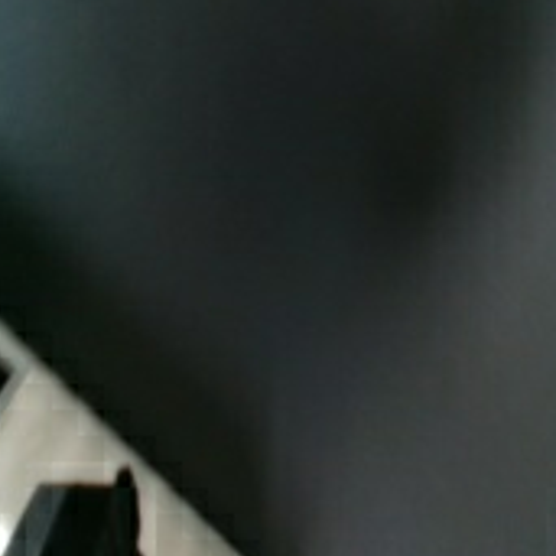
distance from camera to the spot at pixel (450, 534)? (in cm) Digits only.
14.9
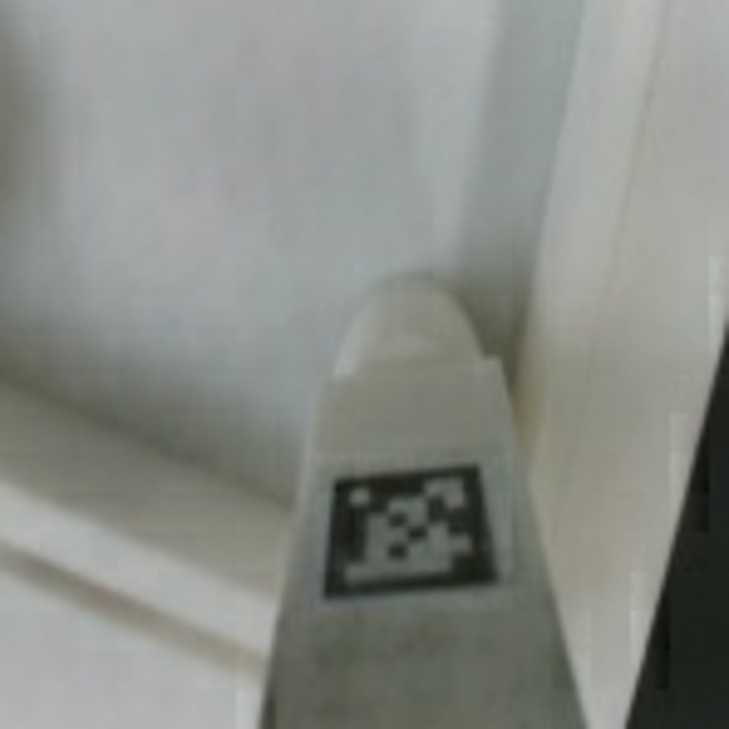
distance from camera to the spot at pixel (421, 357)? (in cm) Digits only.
12.9
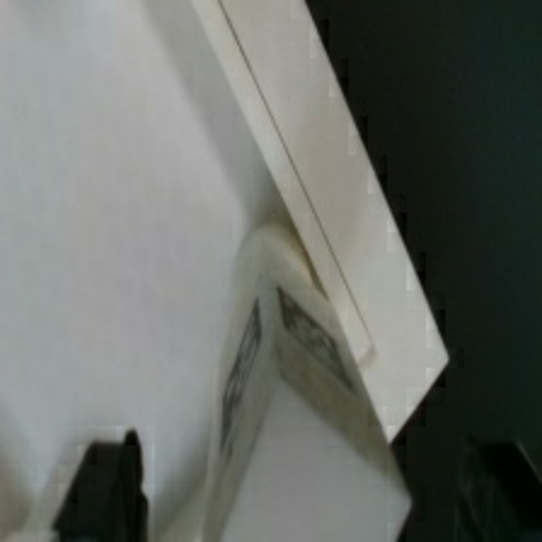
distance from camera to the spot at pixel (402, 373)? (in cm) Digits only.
14.1
